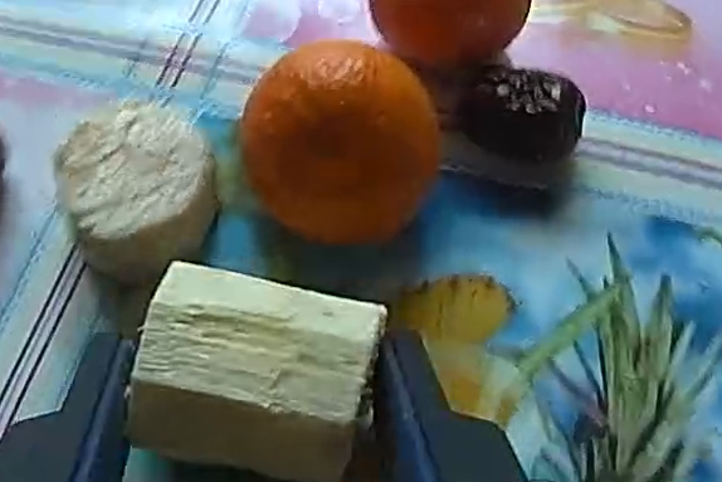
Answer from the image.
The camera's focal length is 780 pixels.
### Left or right: which direction should I push the pale chunk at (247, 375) to widen its gap from the photo's centre line?
Left.

### Of two statements, 'the pale chunk is left of the centre' and 'the pale chunk is right of the centre', which is false, the second or the first?
The second.

